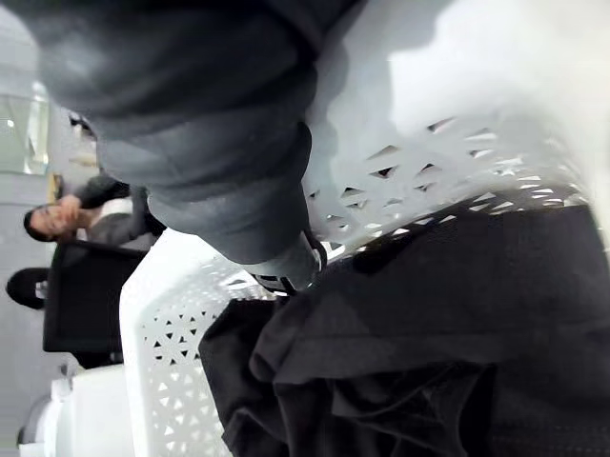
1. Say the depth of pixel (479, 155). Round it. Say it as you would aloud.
three inches
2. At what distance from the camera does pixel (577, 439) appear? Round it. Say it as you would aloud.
three inches
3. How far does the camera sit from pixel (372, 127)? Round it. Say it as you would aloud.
three inches
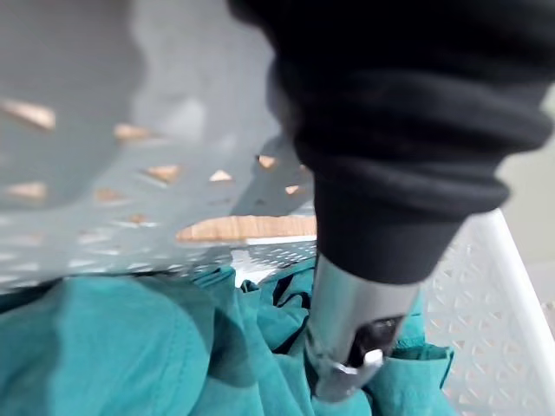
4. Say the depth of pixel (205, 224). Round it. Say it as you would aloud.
three inches
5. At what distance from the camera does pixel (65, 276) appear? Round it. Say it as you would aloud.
three inches
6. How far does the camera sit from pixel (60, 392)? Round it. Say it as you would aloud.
three inches
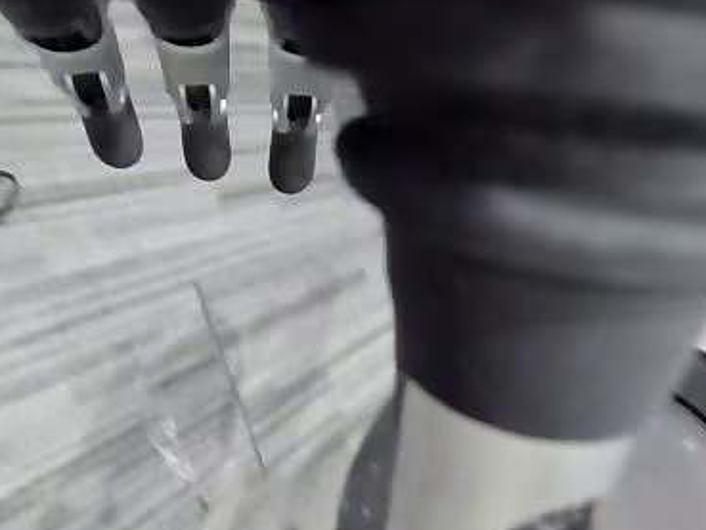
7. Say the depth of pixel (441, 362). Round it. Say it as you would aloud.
three inches
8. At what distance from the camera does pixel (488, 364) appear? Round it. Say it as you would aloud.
three inches
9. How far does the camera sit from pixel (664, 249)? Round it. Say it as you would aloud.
three inches
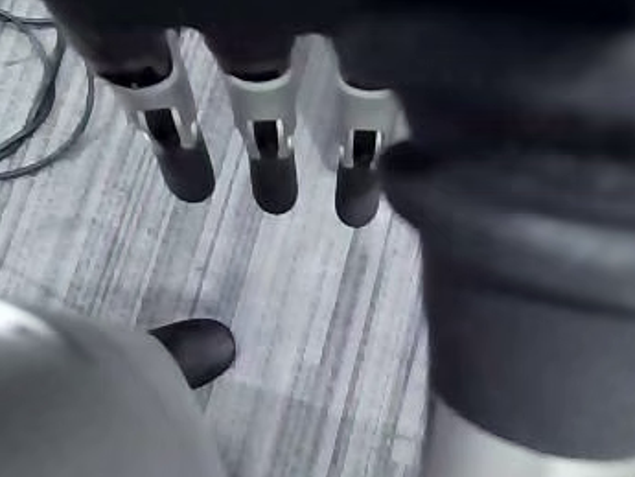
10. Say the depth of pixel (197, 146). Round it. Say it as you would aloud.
six inches
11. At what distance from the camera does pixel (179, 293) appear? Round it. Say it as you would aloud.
twenty-three inches
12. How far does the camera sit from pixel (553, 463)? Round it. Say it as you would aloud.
three inches
